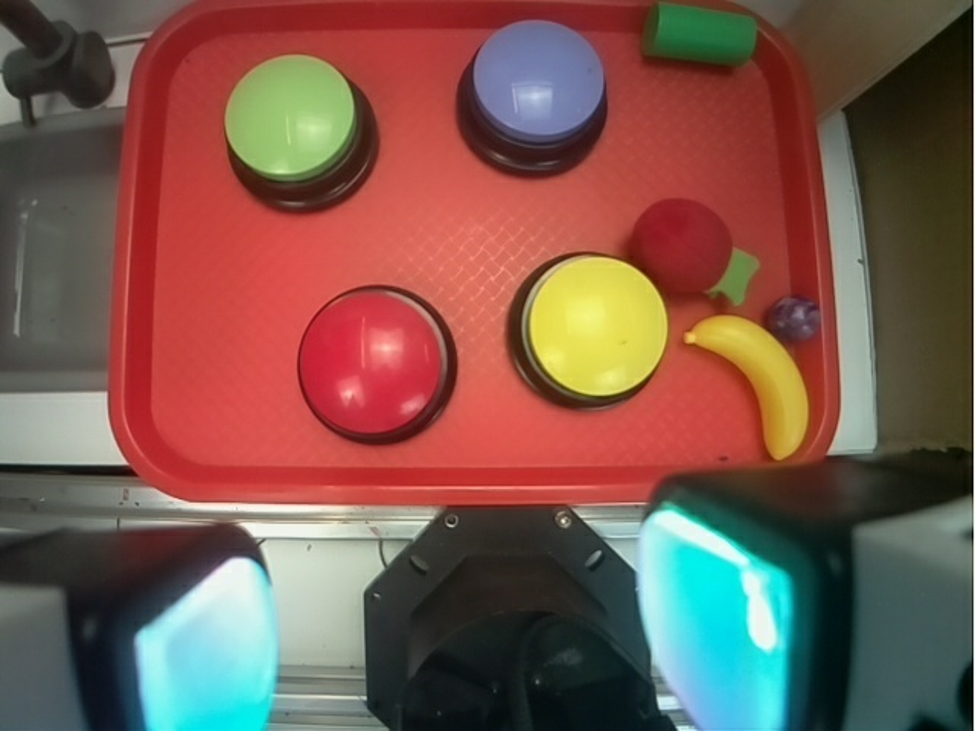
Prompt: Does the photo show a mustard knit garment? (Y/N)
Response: N.

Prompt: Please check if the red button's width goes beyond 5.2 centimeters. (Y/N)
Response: Y.

